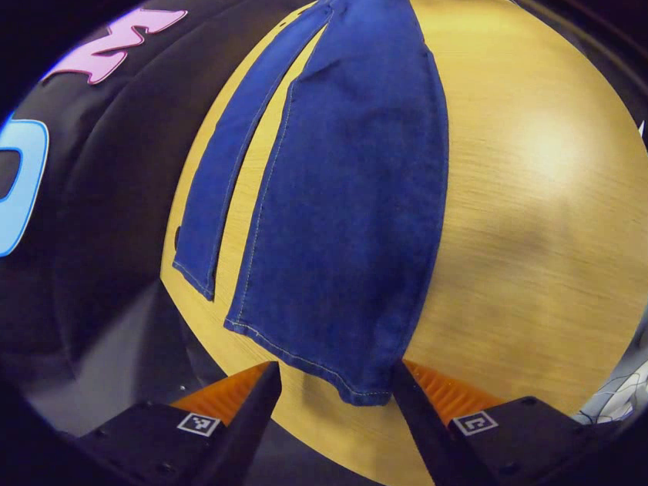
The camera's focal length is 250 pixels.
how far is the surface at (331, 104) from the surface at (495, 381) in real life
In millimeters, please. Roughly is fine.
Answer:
roughly 266 mm
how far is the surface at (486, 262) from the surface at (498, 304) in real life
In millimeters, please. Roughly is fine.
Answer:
roughly 27 mm
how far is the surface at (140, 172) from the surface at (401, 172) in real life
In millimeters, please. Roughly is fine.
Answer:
roughly 525 mm
